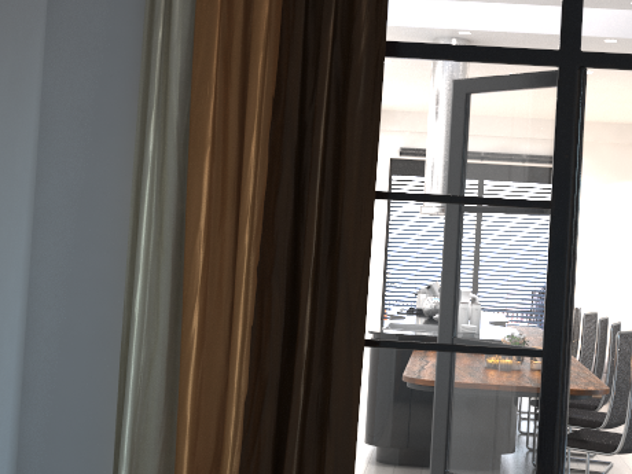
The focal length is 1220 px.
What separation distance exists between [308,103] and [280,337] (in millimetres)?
761

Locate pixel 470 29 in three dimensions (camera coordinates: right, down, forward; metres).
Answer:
(0.54, -0.72, 4.20)

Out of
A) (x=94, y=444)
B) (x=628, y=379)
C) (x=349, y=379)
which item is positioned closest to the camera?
(x=349, y=379)

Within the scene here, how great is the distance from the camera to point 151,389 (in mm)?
4002

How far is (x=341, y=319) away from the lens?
3.84 m

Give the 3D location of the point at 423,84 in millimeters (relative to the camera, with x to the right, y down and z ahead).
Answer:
(375, -530, 4212)

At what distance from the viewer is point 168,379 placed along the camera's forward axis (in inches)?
158

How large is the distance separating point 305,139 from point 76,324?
98 centimetres

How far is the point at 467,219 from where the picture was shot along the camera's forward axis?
419cm

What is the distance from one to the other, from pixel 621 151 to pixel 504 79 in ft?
41.8

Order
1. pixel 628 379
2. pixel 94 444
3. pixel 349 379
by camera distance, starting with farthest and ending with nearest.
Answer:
pixel 628 379 > pixel 94 444 > pixel 349 379

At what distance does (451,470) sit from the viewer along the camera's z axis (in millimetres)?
4183

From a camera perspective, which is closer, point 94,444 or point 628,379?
point 94,444

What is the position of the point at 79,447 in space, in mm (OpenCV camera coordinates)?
(-776, 692, 4104)

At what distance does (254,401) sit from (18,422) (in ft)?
2.63

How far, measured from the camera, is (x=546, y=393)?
13.6 feet

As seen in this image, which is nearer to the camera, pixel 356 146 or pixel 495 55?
pixel 356 146

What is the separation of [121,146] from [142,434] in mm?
948

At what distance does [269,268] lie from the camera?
155 inches

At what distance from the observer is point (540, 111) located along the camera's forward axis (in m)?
4.16

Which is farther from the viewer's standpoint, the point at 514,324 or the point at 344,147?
the point at 514,324

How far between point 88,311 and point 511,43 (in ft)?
5.57

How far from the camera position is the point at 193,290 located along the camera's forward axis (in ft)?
12.9
